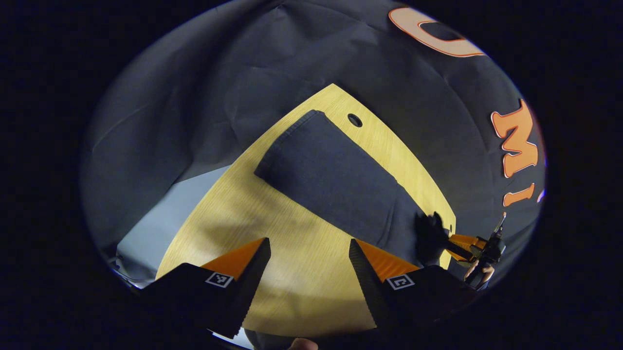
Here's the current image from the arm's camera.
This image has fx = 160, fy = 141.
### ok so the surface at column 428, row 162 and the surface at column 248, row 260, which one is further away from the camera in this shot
the surface at column 428, row 162

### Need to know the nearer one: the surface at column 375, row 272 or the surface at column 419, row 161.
the surface at column 375, row 272

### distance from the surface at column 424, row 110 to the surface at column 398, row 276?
44.4 cm

